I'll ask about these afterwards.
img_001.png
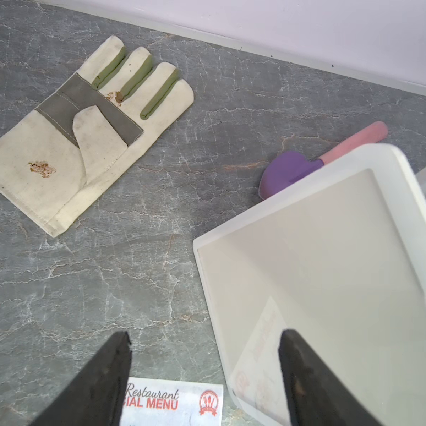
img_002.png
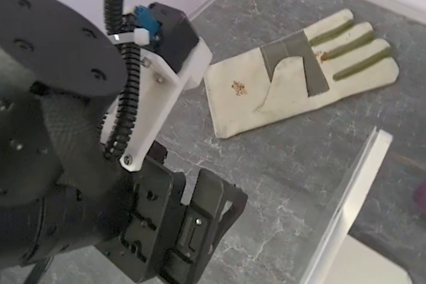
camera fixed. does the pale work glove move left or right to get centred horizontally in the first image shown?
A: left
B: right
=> B
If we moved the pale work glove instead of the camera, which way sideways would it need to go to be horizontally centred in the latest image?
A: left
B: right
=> A
